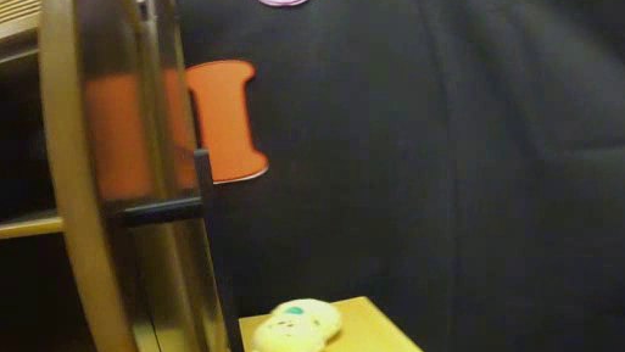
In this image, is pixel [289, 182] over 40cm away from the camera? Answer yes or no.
yes
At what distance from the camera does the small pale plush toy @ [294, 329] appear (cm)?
It's roughly 64.6cm from the lens.
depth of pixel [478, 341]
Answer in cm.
Depth: 84.3cm.
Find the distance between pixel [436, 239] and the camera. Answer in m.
It's 0.944m away.
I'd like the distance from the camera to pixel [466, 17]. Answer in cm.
82.4cm.
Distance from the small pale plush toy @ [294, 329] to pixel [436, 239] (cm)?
About 47.4cm.
